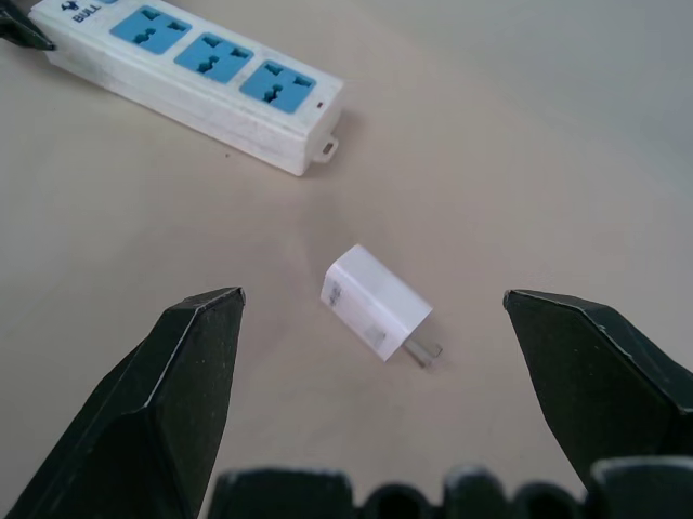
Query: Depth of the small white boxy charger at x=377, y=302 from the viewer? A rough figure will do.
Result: about 19 centimetres
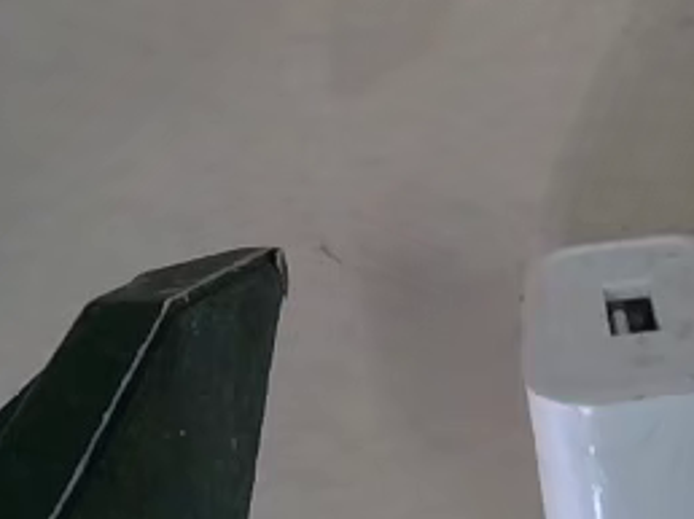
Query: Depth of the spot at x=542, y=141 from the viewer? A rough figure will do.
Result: about 12 centimetres
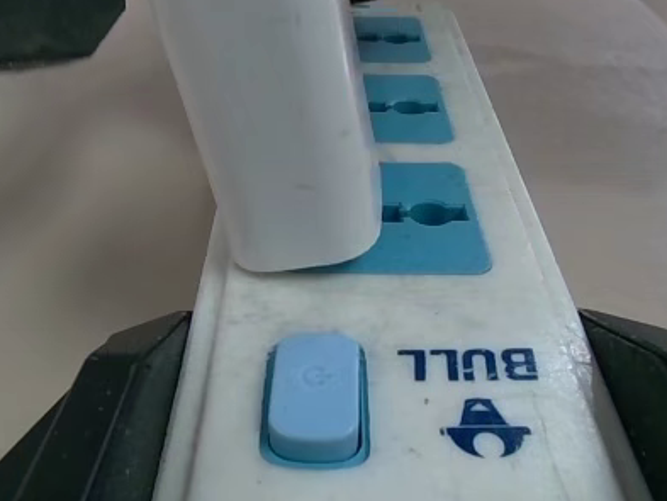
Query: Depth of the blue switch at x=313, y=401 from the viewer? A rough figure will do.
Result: about 8 centimetres
